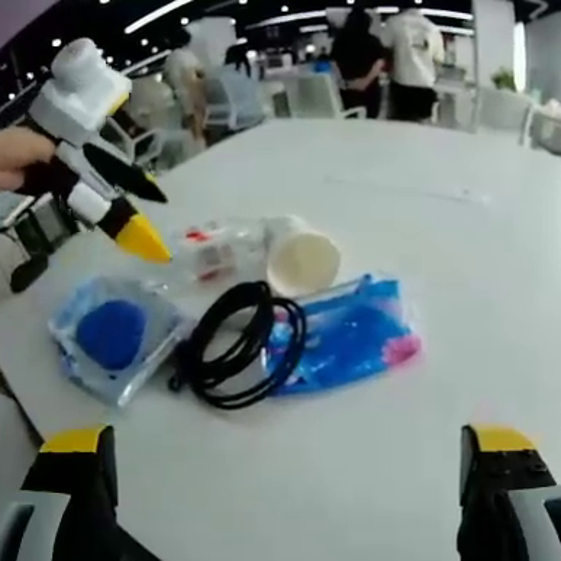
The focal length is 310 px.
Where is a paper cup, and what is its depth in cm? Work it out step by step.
Location: (303, 258)
Edges: (267, 256), (339, 256)
Size in the image = 339 - 267 = 72 px
Real size ~ 6.8 cm
Depth = focal length * real size / size in the image = 310 * 6.8 / 72 = 29.3 cm
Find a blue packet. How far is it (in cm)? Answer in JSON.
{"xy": [361, 337], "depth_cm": 23.6}
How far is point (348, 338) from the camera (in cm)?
23.7
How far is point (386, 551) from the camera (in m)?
0.129
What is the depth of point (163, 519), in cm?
15.7
